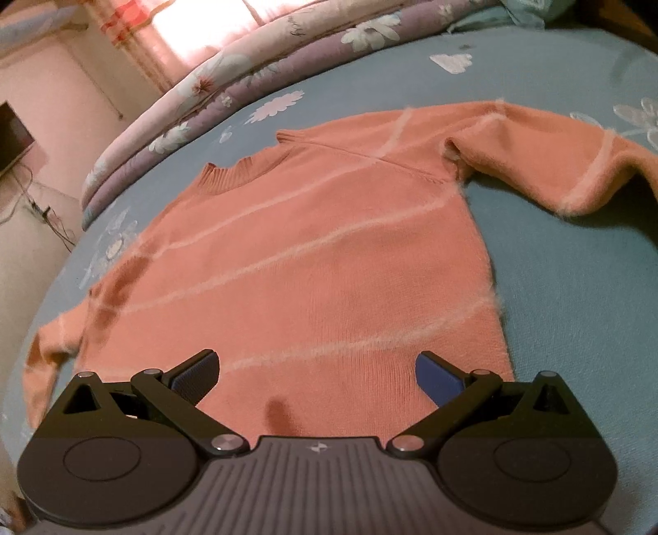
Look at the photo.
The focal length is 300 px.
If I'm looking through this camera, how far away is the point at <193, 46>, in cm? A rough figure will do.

170 centimeters

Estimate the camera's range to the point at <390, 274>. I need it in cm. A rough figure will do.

19 centimeters

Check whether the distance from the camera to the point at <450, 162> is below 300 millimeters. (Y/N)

Y

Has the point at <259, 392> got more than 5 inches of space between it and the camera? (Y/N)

Y

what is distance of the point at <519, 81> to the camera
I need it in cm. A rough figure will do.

27 centimeters

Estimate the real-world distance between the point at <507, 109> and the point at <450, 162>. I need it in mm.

111 millimeters

